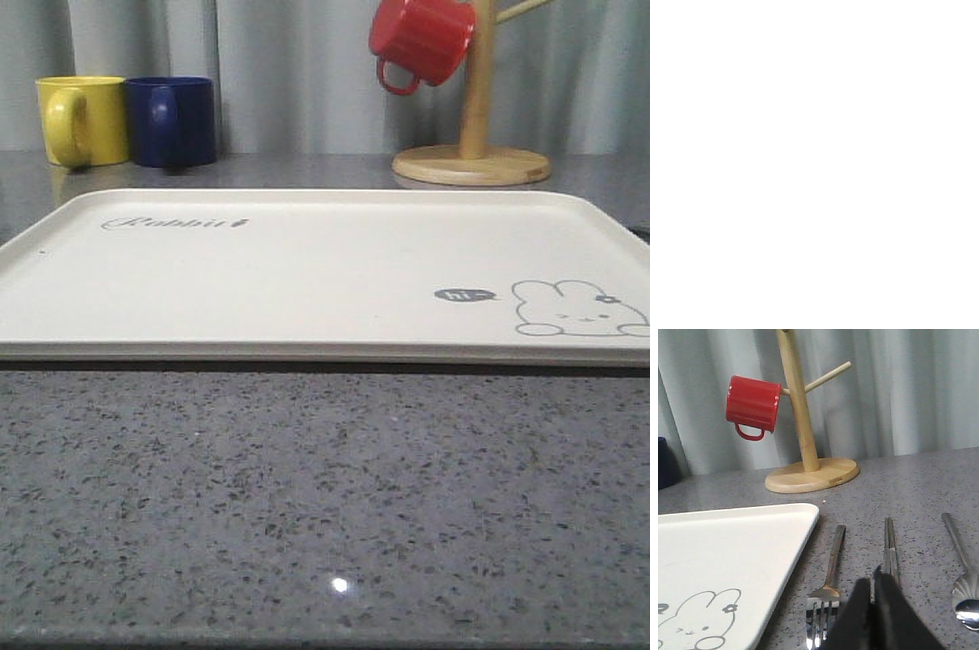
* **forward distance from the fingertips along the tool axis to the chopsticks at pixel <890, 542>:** 22.8 cm
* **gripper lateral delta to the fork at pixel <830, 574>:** 3.6 cm left
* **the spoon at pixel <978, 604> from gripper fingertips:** 15.6 cm
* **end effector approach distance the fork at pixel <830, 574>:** 17.7 cm
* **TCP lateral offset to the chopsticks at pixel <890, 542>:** 1.6 cm right
